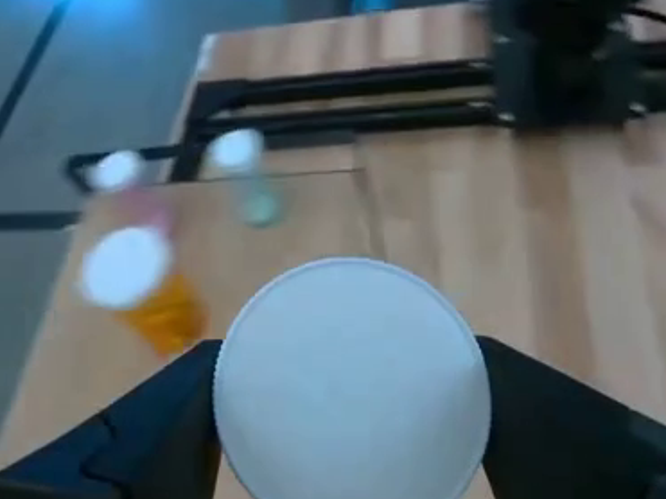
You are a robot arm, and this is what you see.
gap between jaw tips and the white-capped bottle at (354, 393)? ~1.8cm
